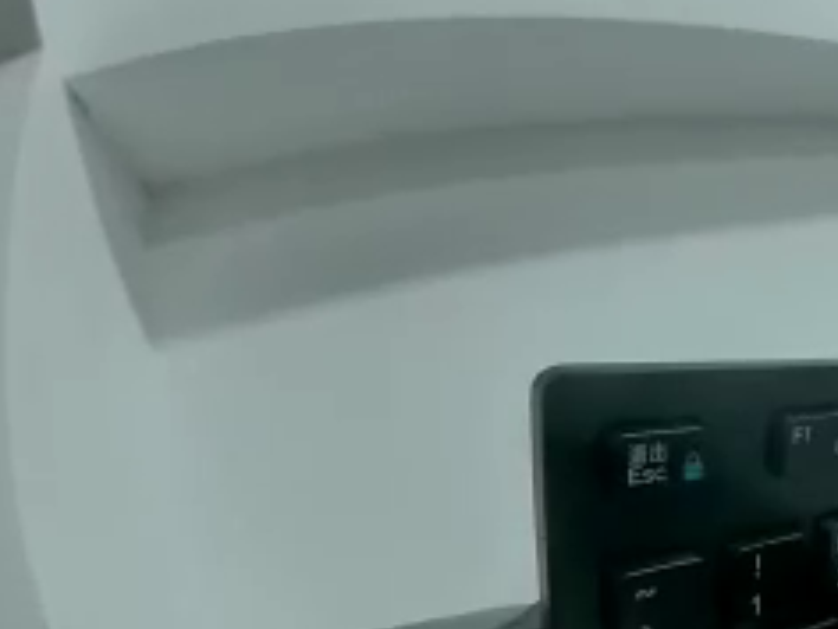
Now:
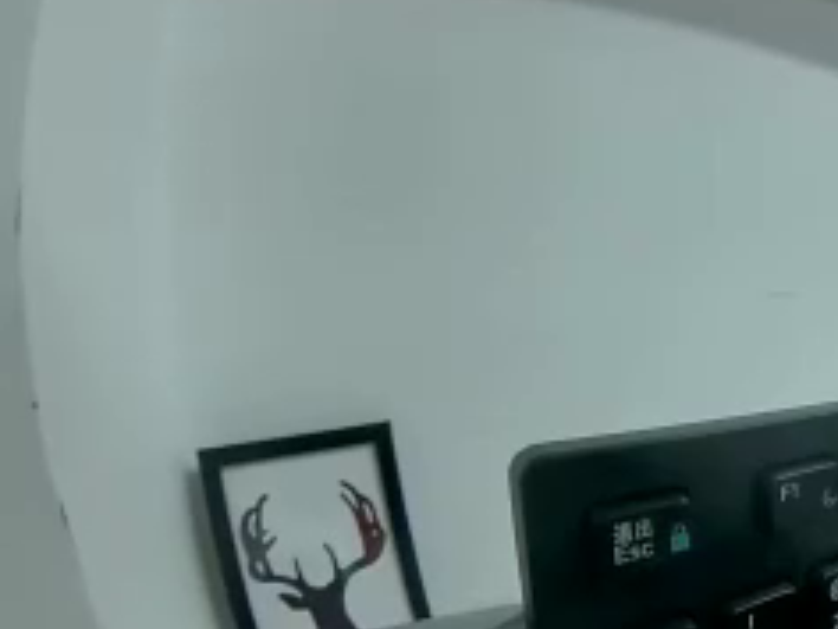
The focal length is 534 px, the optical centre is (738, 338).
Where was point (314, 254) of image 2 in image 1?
[345, 582]
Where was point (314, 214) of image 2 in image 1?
[334, 545]
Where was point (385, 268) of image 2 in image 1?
[416, 577]
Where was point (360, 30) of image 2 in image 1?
[327, 354]
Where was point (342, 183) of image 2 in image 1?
[352, 507]
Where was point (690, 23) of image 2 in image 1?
[638, 234]
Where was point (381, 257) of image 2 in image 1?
[410, 568]
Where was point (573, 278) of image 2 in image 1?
hidden
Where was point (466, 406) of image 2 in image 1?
out of view
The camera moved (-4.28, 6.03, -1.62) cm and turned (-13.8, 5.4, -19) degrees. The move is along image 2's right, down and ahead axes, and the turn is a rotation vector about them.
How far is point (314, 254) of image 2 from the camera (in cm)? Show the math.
Same point in image 1: (345, 582)
Lens distortion: too large to triangulate
Depth by eye ≈ 35.3 cm
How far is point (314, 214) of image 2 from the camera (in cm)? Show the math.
Same point in image 1: (334, 545)
Lens distortion: too large to triangulate
Depth by eye ≈ 35.0 cm
